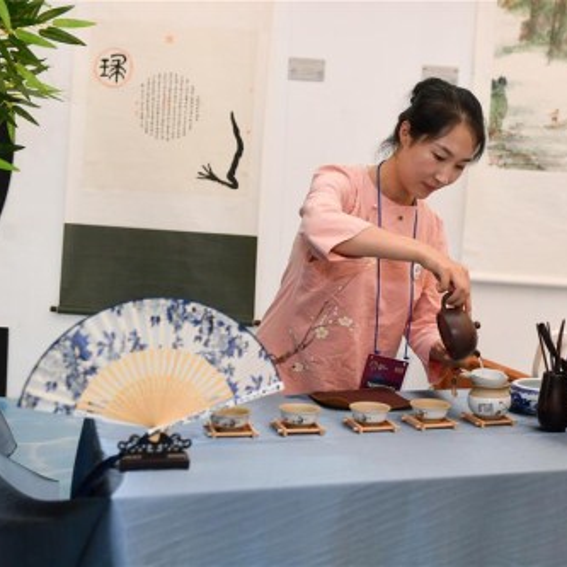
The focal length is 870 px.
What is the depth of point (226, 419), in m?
1.743
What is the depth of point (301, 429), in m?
1.779
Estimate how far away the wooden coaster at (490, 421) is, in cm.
196.0
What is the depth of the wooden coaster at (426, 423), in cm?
190.0
